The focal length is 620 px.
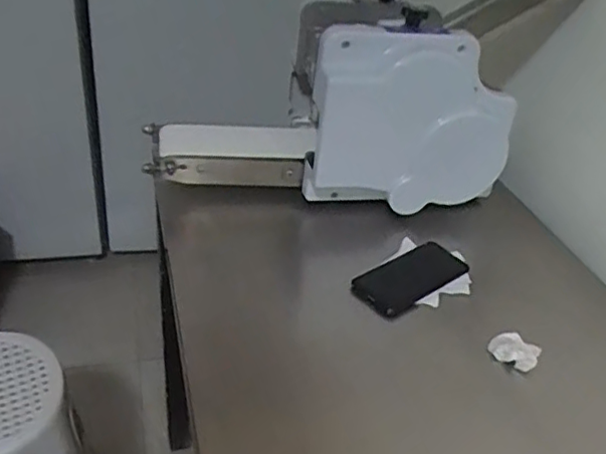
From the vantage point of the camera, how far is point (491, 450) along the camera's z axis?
2.219 feet

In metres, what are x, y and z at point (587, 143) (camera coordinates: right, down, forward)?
(0.444, -0.131, 0.975)

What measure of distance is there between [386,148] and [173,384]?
0.82 m

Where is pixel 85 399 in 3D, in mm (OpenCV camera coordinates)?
(-553, 439, 1593)

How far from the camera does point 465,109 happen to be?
0.89 meters

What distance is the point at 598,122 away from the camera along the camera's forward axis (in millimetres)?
961

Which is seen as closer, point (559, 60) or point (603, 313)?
point (603, 313)

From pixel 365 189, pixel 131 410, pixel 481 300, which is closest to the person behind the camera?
pixel 481 300

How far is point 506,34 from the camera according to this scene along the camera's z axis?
3.092 feet

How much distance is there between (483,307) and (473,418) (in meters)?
0.17

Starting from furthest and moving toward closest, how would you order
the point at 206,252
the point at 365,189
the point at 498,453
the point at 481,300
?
1. the point at 206,252
2. the point at 365,189
3. the point at 481,300
4. the point at 498,453

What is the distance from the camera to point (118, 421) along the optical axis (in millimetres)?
1562

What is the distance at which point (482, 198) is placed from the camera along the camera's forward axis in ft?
3.25

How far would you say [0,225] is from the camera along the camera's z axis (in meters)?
1.80

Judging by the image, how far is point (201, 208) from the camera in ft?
3.22

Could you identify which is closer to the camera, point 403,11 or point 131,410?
point 403,11

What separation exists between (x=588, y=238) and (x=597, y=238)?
0.52 inches

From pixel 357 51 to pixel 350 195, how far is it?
225 mm

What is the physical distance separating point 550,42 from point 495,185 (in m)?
0.23

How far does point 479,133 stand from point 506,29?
167 millimetres

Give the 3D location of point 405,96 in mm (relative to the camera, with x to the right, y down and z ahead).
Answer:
(143, -182, 872)

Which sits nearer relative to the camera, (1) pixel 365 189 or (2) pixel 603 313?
(2) pixel 603 313

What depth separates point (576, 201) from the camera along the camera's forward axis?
99.9 cm
